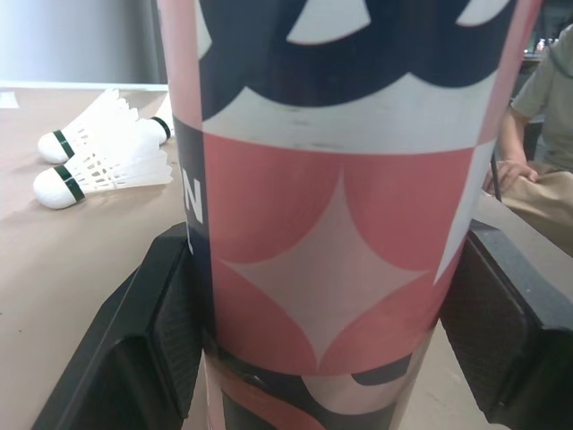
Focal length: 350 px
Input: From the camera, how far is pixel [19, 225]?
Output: 20.0 cm
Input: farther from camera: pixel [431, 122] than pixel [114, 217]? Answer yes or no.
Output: No
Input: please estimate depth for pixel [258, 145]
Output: 5.3 cm
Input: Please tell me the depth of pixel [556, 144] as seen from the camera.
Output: 91.5 cm
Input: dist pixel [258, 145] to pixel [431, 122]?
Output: 2.6 cm
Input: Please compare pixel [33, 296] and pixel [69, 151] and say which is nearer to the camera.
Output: Pixel [33, 296]
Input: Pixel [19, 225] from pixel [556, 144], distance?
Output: 113.5 cm
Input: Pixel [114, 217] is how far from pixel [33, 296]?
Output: 7.5 cm
